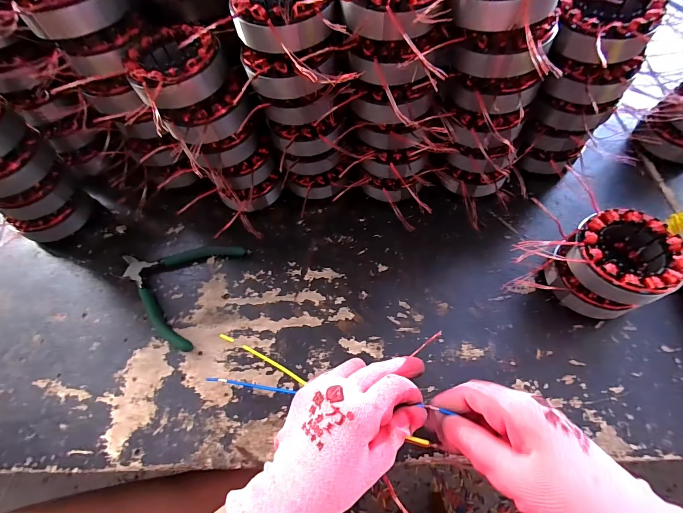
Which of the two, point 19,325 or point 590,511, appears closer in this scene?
point 590,511

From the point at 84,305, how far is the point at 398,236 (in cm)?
37.9

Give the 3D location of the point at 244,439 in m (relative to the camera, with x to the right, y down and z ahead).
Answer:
(-0.089, 0.169, 0.304)

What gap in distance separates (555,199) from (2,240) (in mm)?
689

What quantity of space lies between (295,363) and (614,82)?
405 millimetres

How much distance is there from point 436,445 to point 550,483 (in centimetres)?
8.1

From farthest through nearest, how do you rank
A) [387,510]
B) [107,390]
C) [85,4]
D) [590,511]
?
[387,510] → [107,390] → [85,4] → [590,511]

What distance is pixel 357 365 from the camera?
271 millimetres

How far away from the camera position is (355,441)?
8.58 inches

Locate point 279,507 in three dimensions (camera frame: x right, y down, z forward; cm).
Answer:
(-4.0, 16.1, 21.2)

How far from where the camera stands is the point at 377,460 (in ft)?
0.76

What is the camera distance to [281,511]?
0.21 meters

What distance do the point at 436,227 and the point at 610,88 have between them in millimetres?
213

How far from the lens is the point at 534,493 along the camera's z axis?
0.659 feet

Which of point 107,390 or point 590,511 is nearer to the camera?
point 590,511

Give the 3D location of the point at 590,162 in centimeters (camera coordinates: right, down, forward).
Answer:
(33.1, -12.5, 43.8)

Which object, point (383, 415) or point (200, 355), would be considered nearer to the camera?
point (383, 415)

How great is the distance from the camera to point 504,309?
357 mm

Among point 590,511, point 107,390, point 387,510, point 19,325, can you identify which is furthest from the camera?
point 387,510

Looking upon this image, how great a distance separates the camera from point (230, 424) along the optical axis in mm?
312

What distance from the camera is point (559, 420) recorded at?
0.22m

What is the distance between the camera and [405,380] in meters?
0.25

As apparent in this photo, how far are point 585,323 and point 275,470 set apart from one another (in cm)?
32.9
